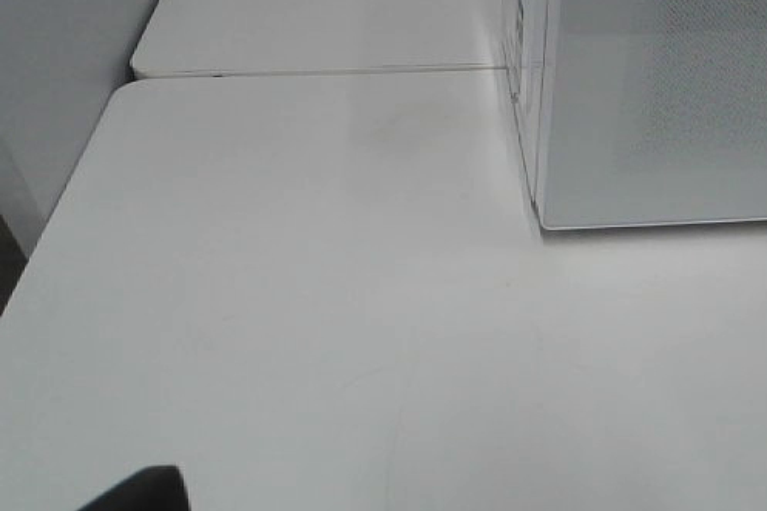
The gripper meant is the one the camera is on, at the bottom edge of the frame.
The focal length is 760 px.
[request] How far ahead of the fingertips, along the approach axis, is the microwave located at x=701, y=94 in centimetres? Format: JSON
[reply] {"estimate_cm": 38.0}
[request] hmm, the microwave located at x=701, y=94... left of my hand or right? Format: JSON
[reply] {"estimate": "right"}
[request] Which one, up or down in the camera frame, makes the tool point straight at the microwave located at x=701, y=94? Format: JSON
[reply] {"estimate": "up"}
